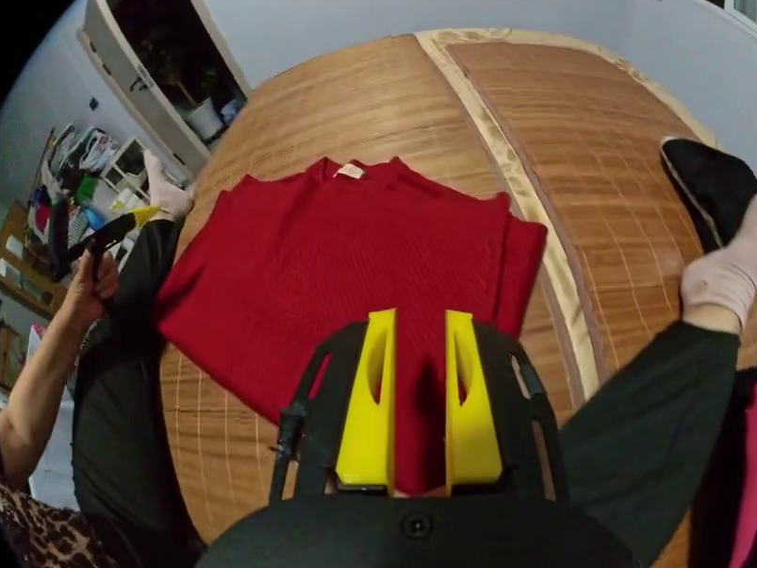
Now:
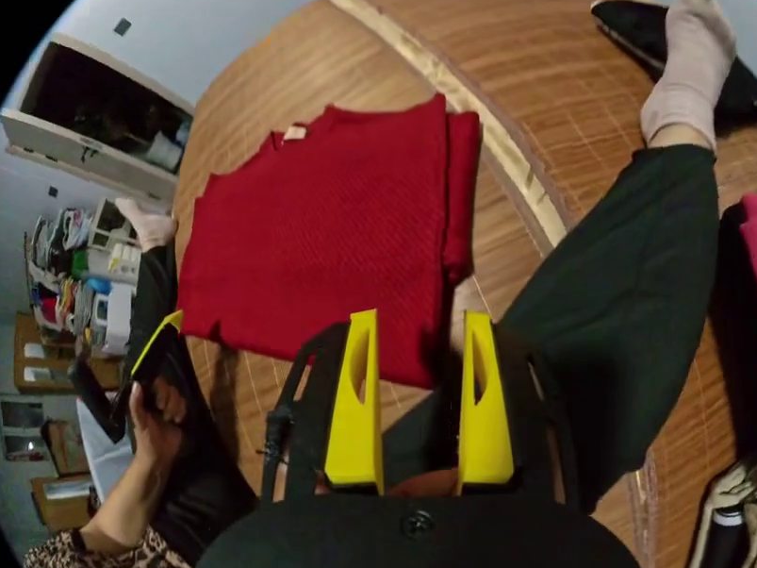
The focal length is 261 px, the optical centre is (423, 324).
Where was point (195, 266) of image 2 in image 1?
[197, 264]
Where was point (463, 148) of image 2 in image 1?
[522, 262]
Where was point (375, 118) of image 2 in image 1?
[440, 192]
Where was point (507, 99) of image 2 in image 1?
[573, 222]
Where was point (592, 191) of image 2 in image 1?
[627, 340]
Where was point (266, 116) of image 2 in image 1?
[323, 137]
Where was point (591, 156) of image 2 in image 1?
[632, 303]
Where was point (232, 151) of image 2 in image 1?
[277, 158]
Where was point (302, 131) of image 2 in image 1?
[359, 172]
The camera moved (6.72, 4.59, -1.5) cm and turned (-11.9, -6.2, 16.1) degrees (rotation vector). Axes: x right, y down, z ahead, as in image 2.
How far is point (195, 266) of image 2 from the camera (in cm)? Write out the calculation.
In image 1: (197, 264)
Lens distortion: too large to triangulate
Depth ~ 40.5 cm
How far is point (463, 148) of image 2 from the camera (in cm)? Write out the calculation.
In image 1: (522, 262)
Lens distortion: too large to triangulate
Depth ~ 25.6 cm
